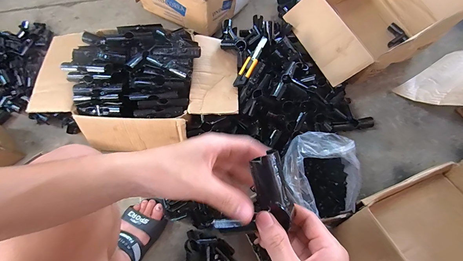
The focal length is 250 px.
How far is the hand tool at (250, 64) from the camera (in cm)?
73.4
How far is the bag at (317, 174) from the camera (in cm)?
66.6
